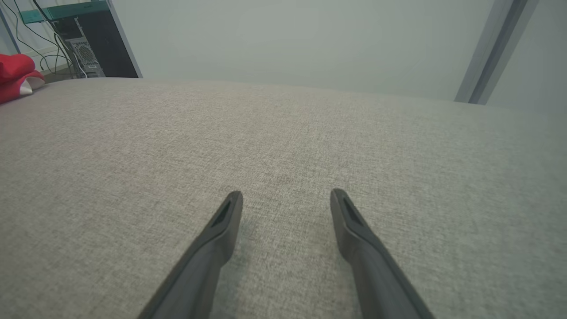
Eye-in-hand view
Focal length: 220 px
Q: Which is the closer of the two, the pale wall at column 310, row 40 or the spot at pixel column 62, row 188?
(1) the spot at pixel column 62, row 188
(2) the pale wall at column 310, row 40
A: (1)
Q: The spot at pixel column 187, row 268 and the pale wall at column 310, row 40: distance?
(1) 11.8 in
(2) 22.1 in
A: (2)
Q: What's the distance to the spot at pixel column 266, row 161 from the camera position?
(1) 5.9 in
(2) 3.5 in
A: (1)
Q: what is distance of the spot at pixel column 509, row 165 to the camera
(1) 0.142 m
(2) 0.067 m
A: (1)
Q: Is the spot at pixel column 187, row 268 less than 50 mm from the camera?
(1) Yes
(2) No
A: (2)
